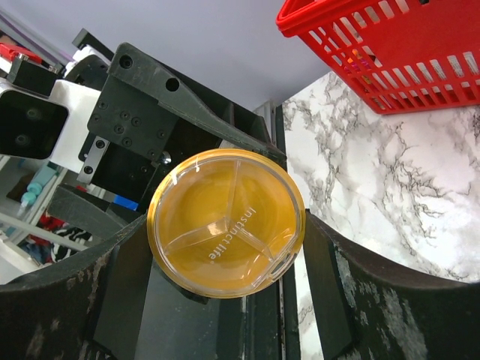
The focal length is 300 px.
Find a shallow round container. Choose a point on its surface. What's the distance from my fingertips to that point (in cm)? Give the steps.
Where the fingertips would meet: at (229, 220), depth ≈ 14.9 cm
Shallow round container: at (226, 223), depth ≈ 14.0 cm
Forward = object depth − fingertip depth = 14.0 − 14.9 = -0.9 cm
Right of the fingertips ≈ -0.1 cm
Down from the fingertips ≈ 0.0 cm
Straight-line distance = √(forward² + right² + down²) = √((-0.9)² + (-0.1)² + 0.0²) = 0.9 cm
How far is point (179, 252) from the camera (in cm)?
13.7
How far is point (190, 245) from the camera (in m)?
0.14
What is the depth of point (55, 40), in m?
0.69
